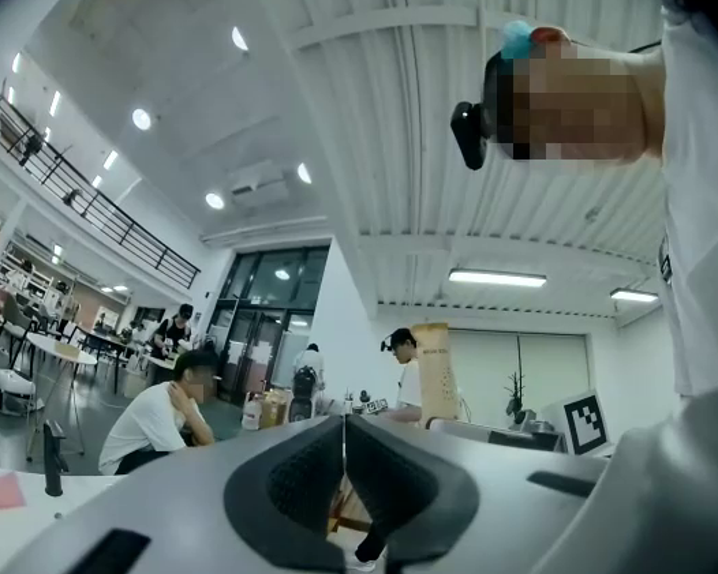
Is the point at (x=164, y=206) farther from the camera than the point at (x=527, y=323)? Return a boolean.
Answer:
true
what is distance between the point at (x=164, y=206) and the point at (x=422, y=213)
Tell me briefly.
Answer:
679 cm
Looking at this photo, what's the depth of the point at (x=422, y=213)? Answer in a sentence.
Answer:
It's 210 cm away.
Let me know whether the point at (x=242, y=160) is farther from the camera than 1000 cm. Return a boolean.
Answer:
false
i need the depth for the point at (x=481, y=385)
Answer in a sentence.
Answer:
It's about 329 cm away.
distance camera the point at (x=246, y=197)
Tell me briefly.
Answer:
492 cm.
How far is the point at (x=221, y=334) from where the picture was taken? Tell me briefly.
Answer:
About 483 cm from the camera.
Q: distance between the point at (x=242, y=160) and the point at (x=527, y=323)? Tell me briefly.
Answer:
About 717 cm apart.
